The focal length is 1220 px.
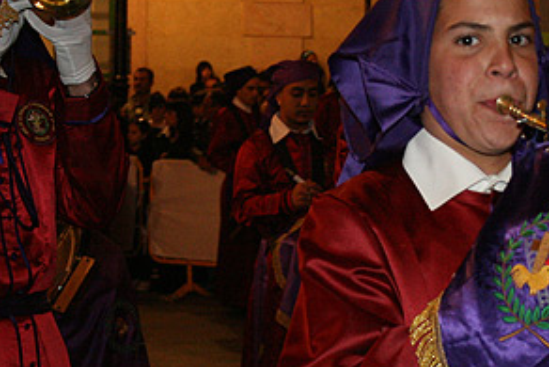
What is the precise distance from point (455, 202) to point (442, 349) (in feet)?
1.35

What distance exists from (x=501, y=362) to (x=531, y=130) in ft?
1.88

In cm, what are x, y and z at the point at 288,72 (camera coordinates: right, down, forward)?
(8, -63, 696)

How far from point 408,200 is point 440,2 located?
402 mm

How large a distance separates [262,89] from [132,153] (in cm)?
365

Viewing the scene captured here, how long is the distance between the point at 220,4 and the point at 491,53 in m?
13.6

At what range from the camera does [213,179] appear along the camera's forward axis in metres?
11.9

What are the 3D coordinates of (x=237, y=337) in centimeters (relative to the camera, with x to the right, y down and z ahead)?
(-29, 123, 980)

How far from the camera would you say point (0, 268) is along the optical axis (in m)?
3.21

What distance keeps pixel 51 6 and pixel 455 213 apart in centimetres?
126

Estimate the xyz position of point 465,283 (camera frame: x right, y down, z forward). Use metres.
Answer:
(0.32, 0.17, 2.04)

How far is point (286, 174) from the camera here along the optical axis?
21.7ft

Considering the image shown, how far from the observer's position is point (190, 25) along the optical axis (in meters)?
15.7

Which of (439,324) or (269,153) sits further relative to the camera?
(269,153)

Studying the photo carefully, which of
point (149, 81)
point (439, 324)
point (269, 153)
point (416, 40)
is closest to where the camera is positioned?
point (439, 324)

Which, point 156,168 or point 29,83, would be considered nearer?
point 29,83

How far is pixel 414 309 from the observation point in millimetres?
2208

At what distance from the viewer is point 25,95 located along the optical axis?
3.43m

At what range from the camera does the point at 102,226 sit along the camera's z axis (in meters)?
3.54

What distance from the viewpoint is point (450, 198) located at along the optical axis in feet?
7.71

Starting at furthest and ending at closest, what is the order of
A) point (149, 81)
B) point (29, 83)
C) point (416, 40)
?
point (149, 81) → point (29, 83) → point (416, 40)

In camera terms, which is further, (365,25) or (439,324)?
(365,25)

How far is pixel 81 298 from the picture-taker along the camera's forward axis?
4.70m
